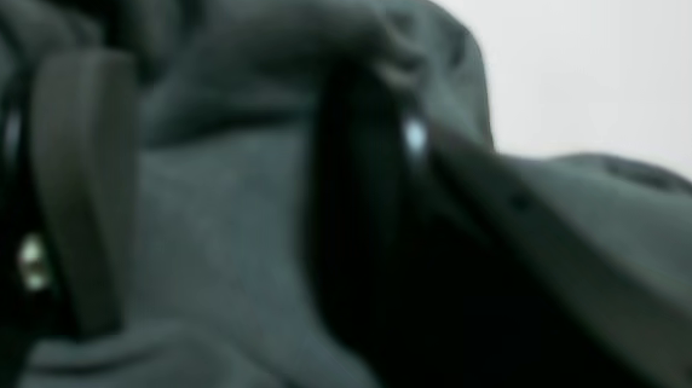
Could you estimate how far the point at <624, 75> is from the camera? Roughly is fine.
17 cm
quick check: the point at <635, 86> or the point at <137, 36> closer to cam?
the point at <137, 36>
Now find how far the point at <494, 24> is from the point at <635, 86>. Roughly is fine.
4 cm
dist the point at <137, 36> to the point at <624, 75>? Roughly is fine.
12 cm
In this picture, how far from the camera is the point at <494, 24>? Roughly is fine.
15 cm
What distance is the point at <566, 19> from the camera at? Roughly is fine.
16 cm
